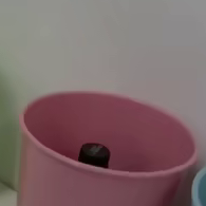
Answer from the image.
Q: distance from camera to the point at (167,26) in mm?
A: 437 mm.
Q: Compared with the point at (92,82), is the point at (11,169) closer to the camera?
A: No.
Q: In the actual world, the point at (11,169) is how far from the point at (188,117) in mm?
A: 308 mm.
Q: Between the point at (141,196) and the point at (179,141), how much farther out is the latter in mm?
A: 87 mm.
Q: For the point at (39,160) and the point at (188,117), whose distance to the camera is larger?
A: The point at (188,117).
